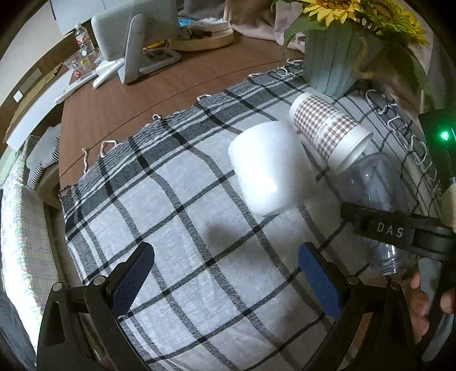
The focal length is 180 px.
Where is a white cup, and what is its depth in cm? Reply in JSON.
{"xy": [270, 160], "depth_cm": 12.2}
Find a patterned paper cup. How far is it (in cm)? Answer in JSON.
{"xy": [339, 139], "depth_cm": 14.0}
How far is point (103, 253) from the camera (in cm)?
14.9
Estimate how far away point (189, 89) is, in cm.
24.6
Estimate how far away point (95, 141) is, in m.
0.212
